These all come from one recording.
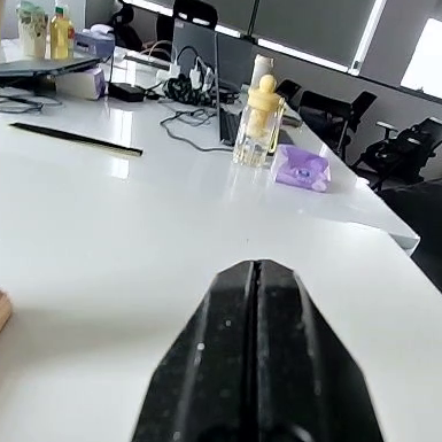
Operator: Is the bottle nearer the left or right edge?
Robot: left
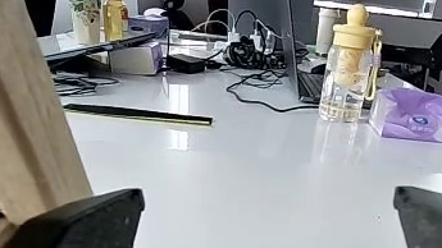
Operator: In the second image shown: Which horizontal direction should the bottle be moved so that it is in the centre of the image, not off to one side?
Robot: left
